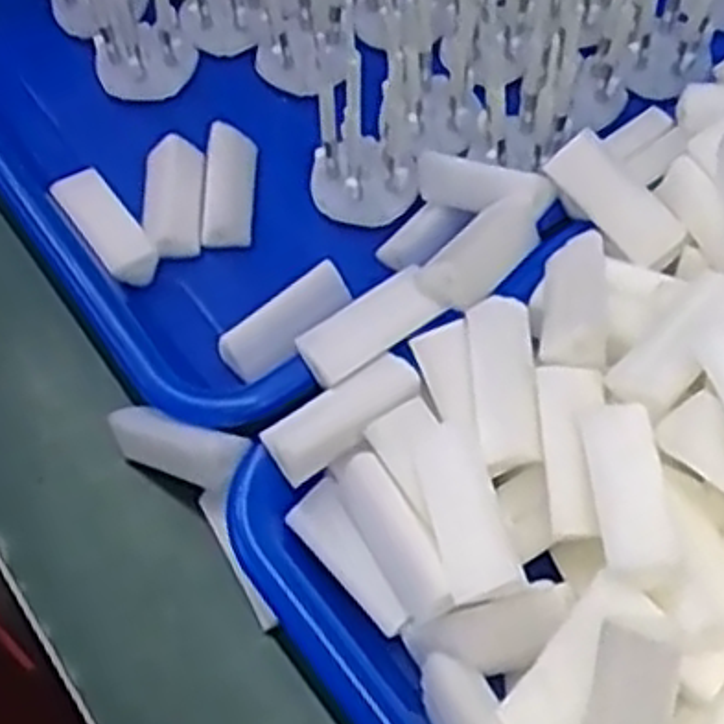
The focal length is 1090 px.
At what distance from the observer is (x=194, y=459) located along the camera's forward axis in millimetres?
323

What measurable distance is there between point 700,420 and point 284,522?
4.71 inches

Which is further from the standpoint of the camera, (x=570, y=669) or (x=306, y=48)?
(x=306, y=48)

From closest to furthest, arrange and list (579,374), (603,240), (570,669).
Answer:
(570,669)
(579,374)
(603,240)

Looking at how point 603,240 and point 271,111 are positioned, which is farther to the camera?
point 271,111

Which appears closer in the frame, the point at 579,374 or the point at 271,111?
the point at 579,374

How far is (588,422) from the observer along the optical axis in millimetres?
291

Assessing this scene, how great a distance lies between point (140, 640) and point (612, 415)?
14.7cm

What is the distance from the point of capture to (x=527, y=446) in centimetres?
29.9

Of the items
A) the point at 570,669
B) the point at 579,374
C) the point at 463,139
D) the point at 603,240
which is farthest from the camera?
the point at 463,139

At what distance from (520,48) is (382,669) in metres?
0.236

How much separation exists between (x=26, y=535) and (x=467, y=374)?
143mm

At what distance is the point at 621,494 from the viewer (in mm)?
277

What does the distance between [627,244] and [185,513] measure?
16.0 cm

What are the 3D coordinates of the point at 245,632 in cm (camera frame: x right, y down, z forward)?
(-3.3, 7.6, 31.5)

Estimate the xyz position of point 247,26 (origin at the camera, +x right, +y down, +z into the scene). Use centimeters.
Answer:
(-4.6, -13.4, 42.5)

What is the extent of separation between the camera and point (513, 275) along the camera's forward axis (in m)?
0.334

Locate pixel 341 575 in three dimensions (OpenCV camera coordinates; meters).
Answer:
(-0.006, 0.059, 0.310)

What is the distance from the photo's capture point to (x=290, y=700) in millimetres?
314

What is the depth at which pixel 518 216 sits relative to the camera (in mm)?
341

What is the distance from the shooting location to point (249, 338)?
1.156 ft

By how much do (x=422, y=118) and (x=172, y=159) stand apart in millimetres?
93

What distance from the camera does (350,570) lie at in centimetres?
30.9
